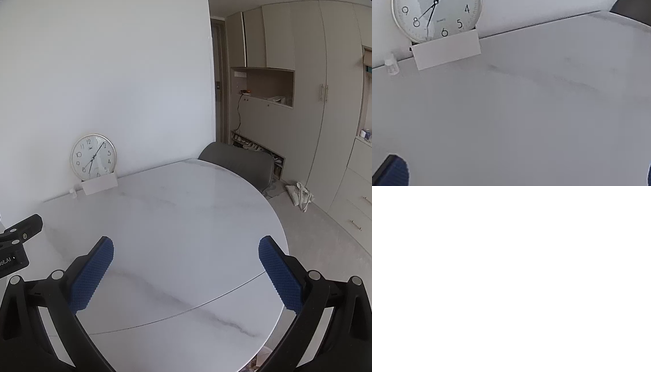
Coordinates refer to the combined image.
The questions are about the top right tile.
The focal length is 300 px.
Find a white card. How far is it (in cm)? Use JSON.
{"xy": [447, 52], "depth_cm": 81.9}
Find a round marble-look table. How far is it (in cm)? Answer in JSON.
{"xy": [533, 113], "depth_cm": 65.2}
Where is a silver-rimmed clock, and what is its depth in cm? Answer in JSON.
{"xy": [437, 0], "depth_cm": 77.8}
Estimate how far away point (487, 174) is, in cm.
53.6
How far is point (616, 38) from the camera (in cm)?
86.8
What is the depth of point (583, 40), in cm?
86.5
